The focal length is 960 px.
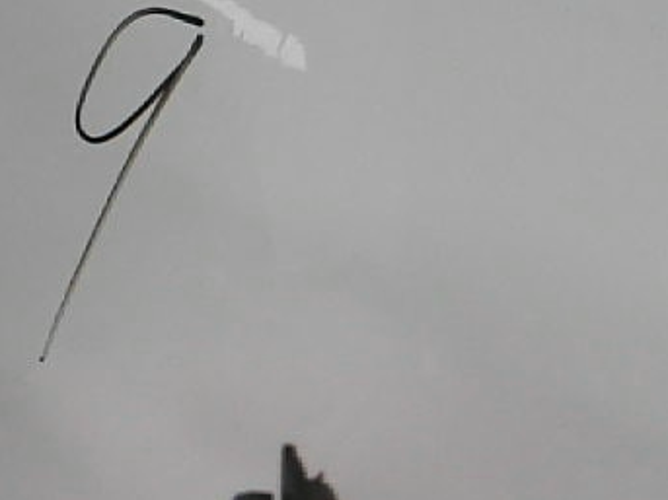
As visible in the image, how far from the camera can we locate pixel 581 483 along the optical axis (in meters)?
0.332

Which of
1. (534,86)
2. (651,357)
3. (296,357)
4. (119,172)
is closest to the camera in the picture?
(651,357)

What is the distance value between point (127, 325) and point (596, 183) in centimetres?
20.0

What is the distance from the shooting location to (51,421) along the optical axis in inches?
16.52

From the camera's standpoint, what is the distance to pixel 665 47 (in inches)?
13.26

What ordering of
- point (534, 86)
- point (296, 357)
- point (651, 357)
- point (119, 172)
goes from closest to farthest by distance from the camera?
point (651, 357) < point (534, 86) < point (296, 357) < point (119, 172)

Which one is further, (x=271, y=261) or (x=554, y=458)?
(x=271, y=261)

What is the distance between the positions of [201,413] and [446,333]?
0.109 meters

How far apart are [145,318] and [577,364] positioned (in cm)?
17.9

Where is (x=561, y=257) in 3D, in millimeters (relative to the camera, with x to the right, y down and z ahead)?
(79, 3, 343)

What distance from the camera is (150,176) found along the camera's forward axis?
1.348 feet

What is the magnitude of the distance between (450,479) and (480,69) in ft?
0.494

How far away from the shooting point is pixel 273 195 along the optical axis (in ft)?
1.275

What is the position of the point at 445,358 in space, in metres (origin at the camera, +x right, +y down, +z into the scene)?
(0.041, 0.040, 0.354)

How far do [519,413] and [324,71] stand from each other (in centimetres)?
15.2

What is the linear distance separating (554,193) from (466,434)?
91 mm

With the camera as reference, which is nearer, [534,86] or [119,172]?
[534,86]

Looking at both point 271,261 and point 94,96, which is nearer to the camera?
point 271,261

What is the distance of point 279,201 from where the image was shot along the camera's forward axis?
388mm

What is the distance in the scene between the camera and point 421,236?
1.191ft

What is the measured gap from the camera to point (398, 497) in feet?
1.166

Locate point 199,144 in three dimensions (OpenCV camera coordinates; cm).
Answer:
(-5.7, -4.4, 40.3)

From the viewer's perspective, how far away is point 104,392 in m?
0.410
